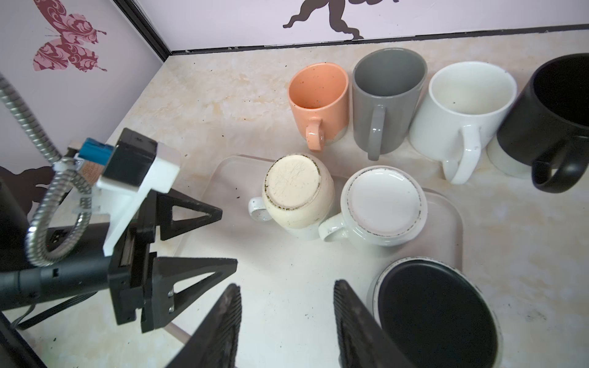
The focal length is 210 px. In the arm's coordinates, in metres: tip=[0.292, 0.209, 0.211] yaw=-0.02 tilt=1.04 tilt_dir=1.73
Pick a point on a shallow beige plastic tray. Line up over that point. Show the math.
Shallow beige plastic tray: at (289, 270)
Spot straight below the gripper: (330, 302)
Error right in the image ~ -0.051 m
Error up in the image ~ 0.037 m
Image right, in the arm's axes = (cos(yaw), sin(yaw)) = (cos(-0.02), sin(-0.02)) = (1.000, -0.020)
Image up, in the arm's axes = (-sin(yaw), cos(yaw)) = (0.020, 1.000)
Move = error right * image right + error up * image up = -0.051 * (1.000, -0.020) + 0.037 * (0.020, 1.000) = (-0.050, 0.038) m
New position = tip + move = (0.292, 0.209) + (-0.050, 0.038) = (0.242, 0.247) m
Distance to move = sqrt((-0.050)**2 + 0.038**2) = 0.063 m
Lined up to begin with (within 0.02 m)? 0.063 >= 0.02, so no
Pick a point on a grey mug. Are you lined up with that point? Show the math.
Grey mug: at (389, 73)
Spot straight below the gripper: (330, 302)
Error right in the image ~ 0.120 m
Error up in the image ~ 0.244 m
Image right, in the arm's axes = (cos(yaw), sin(yaw)) = (cos(-0.02), sin(-0.02)) = (1.000, -0.020)
Image up, in the arm's axes = (-sin(yaw), cos(yaw)) = (0.020, 1.000)
Move = error right * image right + error up * image up = 0.120 * (1.000, -0.020) + 0.244 * (0.020, 1.000) = (0.125, 0.242) m
New position = tip + move = (0.292, 0.209) + (0.125, 0.242) = (0.417, 0.451) m
Distance to move = sqrt(0.125**2 + 0.242**2) = 0.272 m
Lined up (within 0.02 m)? 0.272 >= 0.02, so no
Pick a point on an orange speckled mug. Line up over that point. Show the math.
Orange speckled mug: at (317, 86)
Spot straight below the gripper: (330, 302)
Error right in the image ~ 0.023 m, after correcting for the viewing angle (in raw pixels, the point is left of the landing spot)
Error up in the image ~ 0.287 m
Image right, in the arm's axes = (cos(yaw), sin(yaw)) = (cos(-0.02), sin(-0.02)) = (1.000, -0.020)
Image up, in the arm's axes = (-sin(yaw), cos(yaw)) = (0.020, 1.000)
Move = error right * image right + error up * image up = 0.023 * (1.000, -0.020) + 0.287 * (0.020, 1.000) = (0.029, 0.287) m
New position = tip + move = (0.292, 0.209) + (0.029, 0.287) = (0.321, 0.496) m
Distance to move = sqrt(0.029**2 + 0.287**2) = 0.288 m
Lined up to begin with (within 0.02 m)? 0.288 >= 0.02, so no
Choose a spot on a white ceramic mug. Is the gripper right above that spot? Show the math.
White ceramic mug: at (469, 98)
Spot straight below the gripper: (330, 302)
Error right in the image ~ 0.212 m
Error up in the image ~ 0.208 m
Image right, in the arm's axes = (cos(yaw), sin(yaw)) = (cos(-0.02), sin(-0.02)) = (1.000, -0.020)
Image up, in the arm's axes = (-sin(yaw), cos(yaw)) = (0.020, 1.000)
Move = error right * image right + error up * image up = 0.212 * (1.000, -0.020) + 0.208 * (0.020, 1.000) = (0.216, 0.204) m
New position = tip + move = (0.292, 0.209) + (0.216, 0.204) = (0.508, 0.413) m
Distance to move = sqrt(0.216**2 + 0.204**2) = 0.297 m
Lined up (within 0.02 m)? 0.297 >= 0.02, so no
